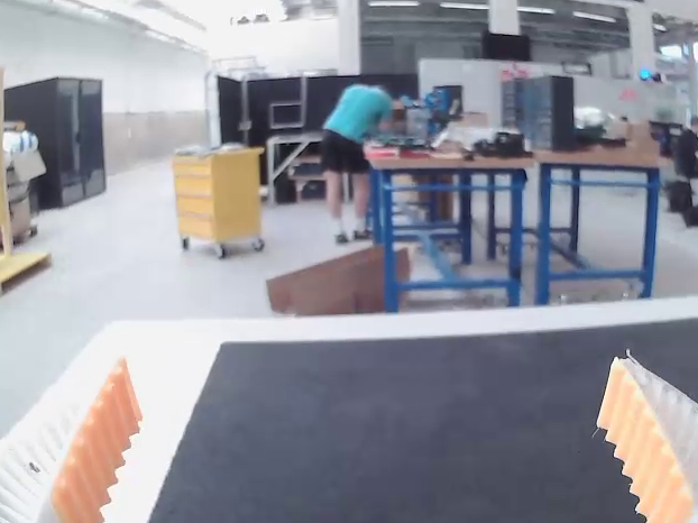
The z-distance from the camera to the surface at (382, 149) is 3.3 meters.
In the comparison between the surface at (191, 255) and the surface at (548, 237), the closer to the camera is the surface at (548, 237).
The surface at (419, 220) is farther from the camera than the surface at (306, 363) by 4.8 meters.
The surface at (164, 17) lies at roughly 8.6 meters from the camera.
